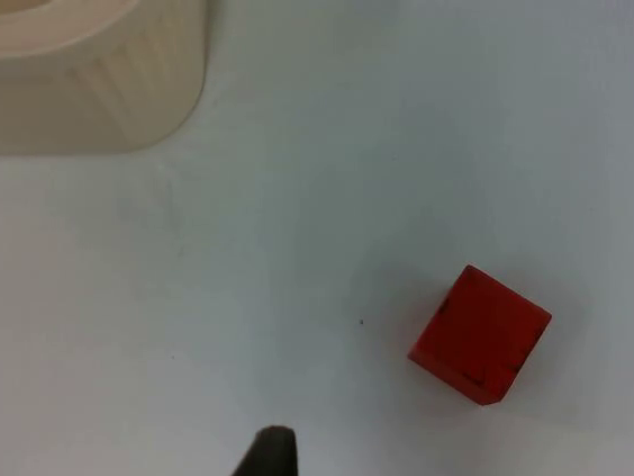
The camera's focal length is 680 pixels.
### distance from camera to the red block at x=481, y=334, in centimetres?
Roughly 33.6 cm

### Is the red block at x=481, y=334's width bigger than 8.9 cm? True or false?
False

